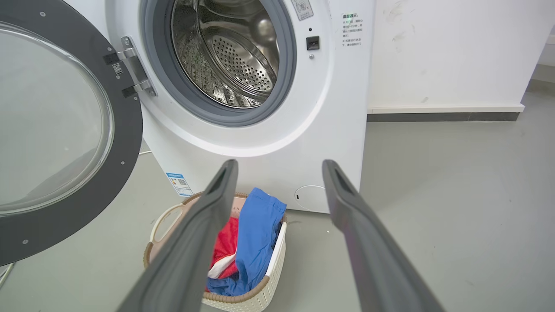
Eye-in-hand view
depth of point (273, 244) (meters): 0.449
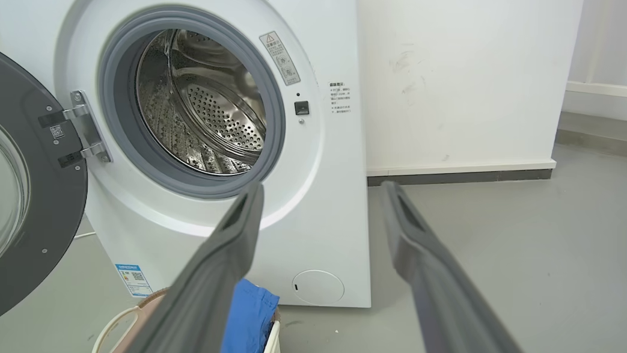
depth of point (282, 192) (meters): 0.561
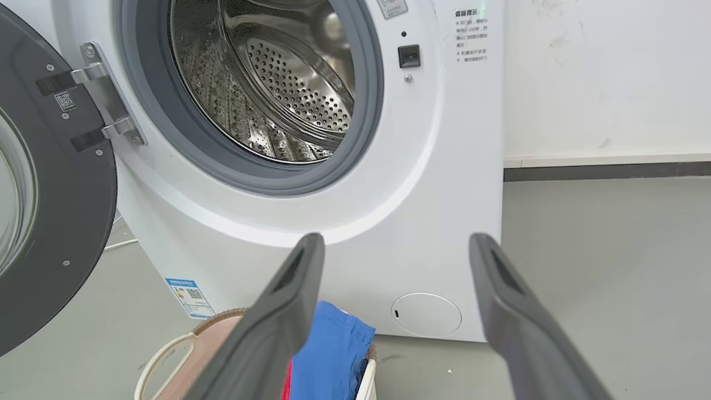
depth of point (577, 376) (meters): 0.062
